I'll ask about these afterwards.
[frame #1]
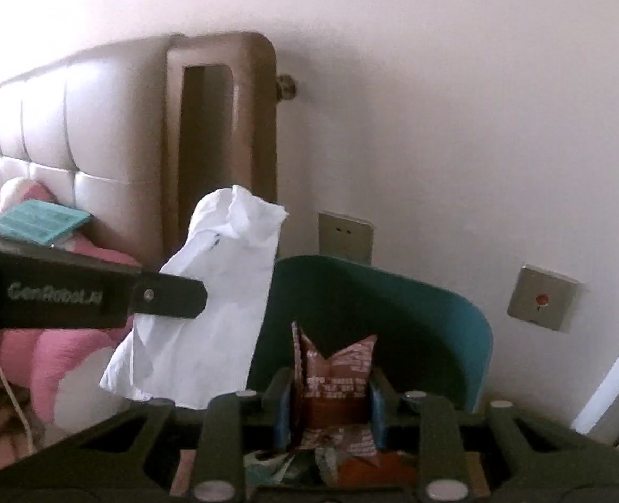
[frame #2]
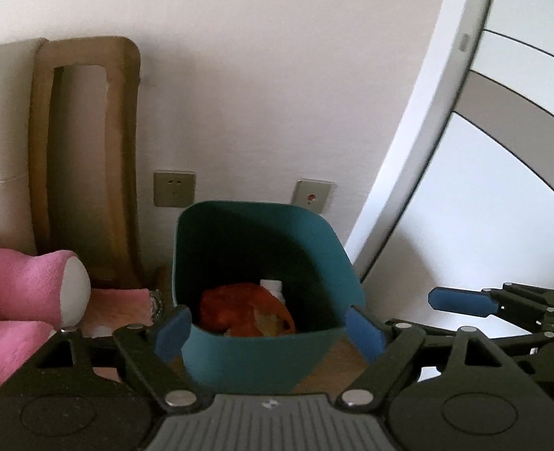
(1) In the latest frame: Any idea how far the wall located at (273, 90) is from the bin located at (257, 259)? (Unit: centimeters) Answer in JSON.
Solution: {"estimate_cm": 28.9}
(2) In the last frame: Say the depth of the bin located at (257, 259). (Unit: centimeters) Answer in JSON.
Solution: {"estimate_cm": 49.6}
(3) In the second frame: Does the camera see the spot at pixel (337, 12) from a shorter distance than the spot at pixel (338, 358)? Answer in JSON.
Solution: {"estimate": true}
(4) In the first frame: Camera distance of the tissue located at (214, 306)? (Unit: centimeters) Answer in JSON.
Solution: {"estimate_cm": 19.0}
